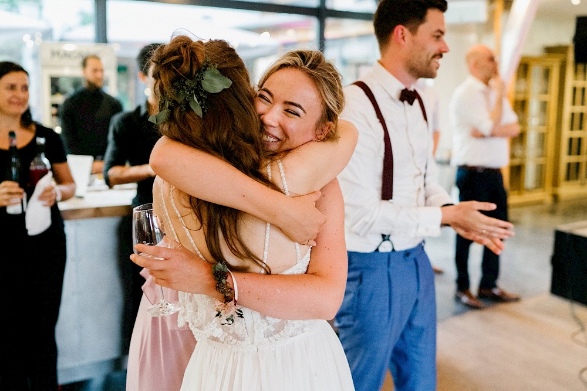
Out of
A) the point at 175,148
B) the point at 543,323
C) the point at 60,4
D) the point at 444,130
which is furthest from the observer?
the point at 444,130

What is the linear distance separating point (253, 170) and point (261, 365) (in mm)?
472

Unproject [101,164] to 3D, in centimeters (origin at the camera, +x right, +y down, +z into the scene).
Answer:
(-144, -23, 391)

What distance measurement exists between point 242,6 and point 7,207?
3.08m

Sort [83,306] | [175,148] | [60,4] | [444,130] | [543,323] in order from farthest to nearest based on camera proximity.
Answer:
[444,130]
[60,4]
[543,323]
[83,306]
[175,148]

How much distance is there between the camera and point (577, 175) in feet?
32.0

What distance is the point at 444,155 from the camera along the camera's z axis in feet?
23.4

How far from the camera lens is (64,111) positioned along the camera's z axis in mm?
4863

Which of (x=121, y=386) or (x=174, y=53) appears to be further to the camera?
(x=121, y=386)

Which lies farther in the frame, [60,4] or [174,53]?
[60,4]

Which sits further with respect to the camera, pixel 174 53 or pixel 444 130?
pixel 444 130

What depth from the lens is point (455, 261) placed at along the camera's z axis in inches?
172

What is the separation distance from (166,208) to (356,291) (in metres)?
1.04

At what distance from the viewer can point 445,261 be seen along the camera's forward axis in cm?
554

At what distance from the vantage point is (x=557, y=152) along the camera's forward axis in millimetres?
9328

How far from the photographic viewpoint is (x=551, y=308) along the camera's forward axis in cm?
427

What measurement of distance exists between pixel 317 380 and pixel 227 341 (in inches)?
9.7

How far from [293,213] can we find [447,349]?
2.80m

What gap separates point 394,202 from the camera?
2.09 metres

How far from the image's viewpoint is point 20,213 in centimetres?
249

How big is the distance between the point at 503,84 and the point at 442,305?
2.03 m

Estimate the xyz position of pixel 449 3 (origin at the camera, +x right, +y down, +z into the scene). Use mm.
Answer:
(2035, -2507, 6824)

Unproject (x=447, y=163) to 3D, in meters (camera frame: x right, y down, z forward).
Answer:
(1.96, -0.41, 6.68)
